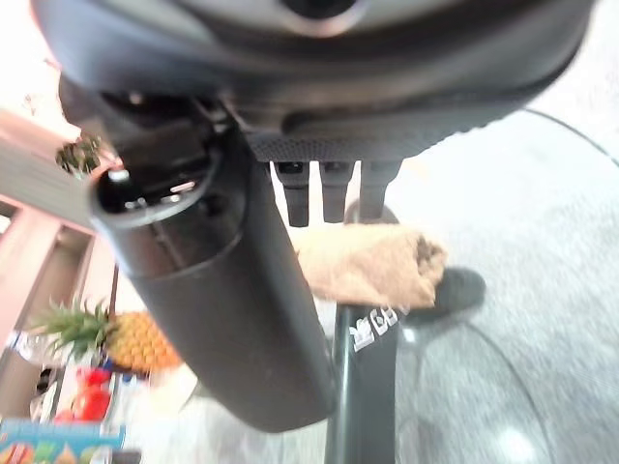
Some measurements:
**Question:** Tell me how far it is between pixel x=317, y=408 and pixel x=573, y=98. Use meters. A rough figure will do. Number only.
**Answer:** 0.77

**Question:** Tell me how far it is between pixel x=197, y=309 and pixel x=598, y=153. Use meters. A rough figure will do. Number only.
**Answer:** 0.71

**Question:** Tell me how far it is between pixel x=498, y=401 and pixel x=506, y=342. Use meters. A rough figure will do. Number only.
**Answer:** 0.09

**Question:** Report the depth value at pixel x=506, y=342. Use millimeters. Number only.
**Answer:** 491

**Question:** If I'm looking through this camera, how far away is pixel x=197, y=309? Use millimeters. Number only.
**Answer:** 65

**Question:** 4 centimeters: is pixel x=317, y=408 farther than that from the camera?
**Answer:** Yep

